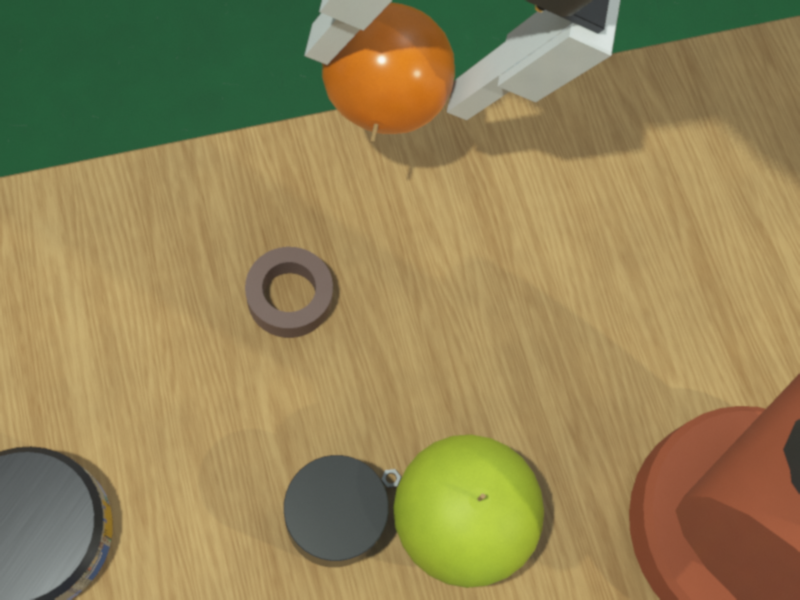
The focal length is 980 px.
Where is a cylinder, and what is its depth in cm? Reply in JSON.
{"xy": [335, 510], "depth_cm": 52.3}
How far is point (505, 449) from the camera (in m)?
0.52
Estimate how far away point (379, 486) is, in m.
0.53
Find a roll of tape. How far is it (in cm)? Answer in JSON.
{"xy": [289, 265], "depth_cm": 59.6}
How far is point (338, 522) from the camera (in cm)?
52.1
